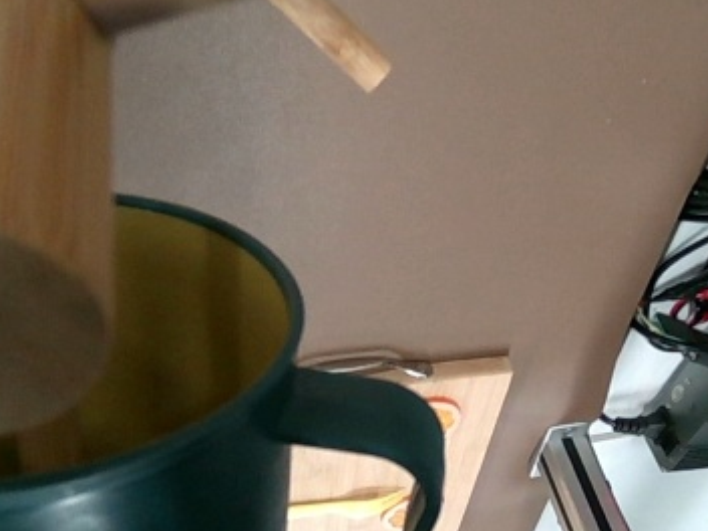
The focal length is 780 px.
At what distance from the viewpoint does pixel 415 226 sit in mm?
460

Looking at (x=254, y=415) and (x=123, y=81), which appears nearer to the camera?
(x=254, y=415)

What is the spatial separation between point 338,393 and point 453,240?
0.357 m

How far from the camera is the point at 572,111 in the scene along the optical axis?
0.422m

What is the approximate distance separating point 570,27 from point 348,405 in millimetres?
318

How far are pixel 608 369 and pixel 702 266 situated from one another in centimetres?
10.9

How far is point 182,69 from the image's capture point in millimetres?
369

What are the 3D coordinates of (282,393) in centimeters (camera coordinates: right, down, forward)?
(-1.0, 1.9, 11.7)

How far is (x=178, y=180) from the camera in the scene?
1.339 ft

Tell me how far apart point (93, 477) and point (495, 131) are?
0.361 metres

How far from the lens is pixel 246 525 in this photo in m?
0.116

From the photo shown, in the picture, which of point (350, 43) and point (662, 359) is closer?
point (350, 43)

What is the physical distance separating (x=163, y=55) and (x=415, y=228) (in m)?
0.167

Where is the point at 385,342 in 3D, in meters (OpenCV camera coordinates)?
(0.022, 0.053, 0.526)

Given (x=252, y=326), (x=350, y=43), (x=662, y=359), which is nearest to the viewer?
(x=252, y=326)

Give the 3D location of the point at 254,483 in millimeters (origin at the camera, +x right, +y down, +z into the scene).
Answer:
(-14, 32, 114)

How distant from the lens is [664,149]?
0.454m

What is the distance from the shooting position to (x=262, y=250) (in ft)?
0.456

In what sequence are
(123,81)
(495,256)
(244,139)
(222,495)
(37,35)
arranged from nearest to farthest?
(37,35)
(222,495)
(123,81)
(244,139)
(495,256)

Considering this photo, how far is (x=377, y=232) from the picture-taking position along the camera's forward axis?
0.457 meters

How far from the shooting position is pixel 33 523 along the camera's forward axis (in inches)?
3.56

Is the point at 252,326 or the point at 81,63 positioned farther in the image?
the point at 252,326

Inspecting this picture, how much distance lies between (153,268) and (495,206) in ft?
1.104
